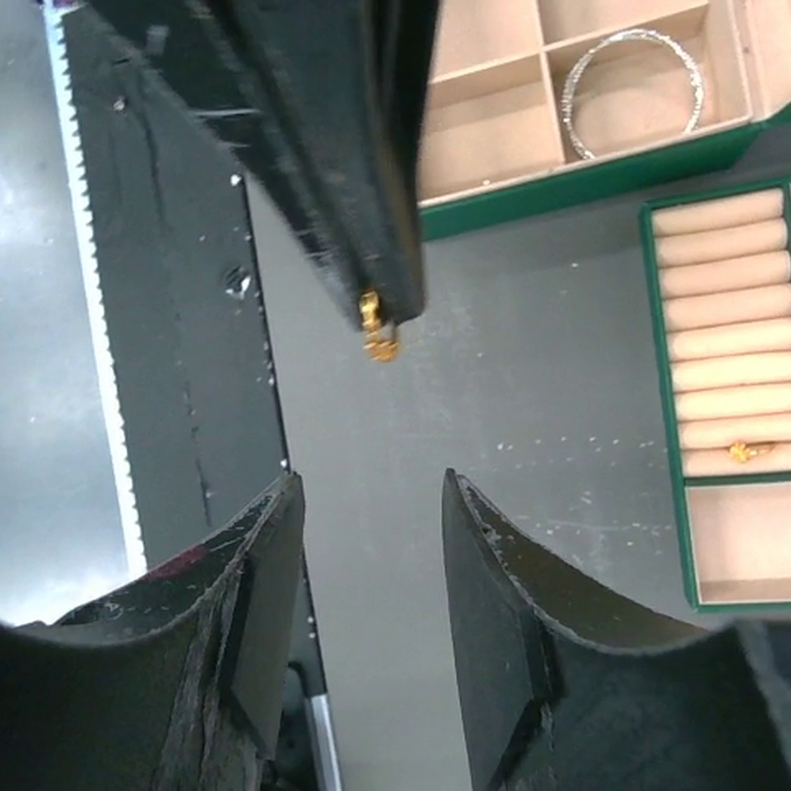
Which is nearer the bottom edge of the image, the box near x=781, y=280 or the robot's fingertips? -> the robot's fingertips
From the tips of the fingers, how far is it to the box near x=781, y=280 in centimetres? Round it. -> 28 cm
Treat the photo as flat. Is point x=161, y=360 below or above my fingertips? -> above
